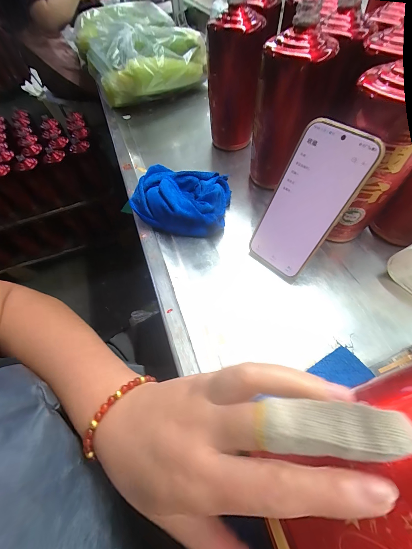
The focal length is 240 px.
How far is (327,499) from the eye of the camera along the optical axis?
3.75 inches

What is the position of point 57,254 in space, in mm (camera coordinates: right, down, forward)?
(-698, -93, 1110)

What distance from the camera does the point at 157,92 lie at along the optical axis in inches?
20.57

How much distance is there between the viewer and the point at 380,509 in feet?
0.292

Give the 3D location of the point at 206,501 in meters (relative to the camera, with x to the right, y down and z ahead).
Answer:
(0.000, 0.106, 0.110)

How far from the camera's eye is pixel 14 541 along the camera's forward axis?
12.8 cm

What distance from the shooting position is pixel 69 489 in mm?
158

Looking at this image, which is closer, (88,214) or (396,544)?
(396,544)

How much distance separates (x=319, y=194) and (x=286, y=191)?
0.115 feet

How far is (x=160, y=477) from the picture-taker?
12.5cm

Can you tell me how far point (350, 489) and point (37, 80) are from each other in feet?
5.757

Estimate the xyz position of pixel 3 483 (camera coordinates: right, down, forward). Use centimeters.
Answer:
(-11.5, 11.8, 13.4)

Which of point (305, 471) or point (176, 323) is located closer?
point (305, 471)

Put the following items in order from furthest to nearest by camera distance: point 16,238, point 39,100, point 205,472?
point 39,100 → point 16,238 → point 205,472

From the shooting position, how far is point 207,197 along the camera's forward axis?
0.343m

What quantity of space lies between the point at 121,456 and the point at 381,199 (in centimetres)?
32.4

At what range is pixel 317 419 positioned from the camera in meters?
0.105

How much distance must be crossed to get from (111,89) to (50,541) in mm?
696

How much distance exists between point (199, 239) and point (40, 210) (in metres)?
0.888

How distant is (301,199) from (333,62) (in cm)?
15.4

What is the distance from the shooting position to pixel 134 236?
1.180 metres

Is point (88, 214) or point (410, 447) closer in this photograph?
point (410, 447)

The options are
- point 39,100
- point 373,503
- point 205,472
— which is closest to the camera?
point 373,503
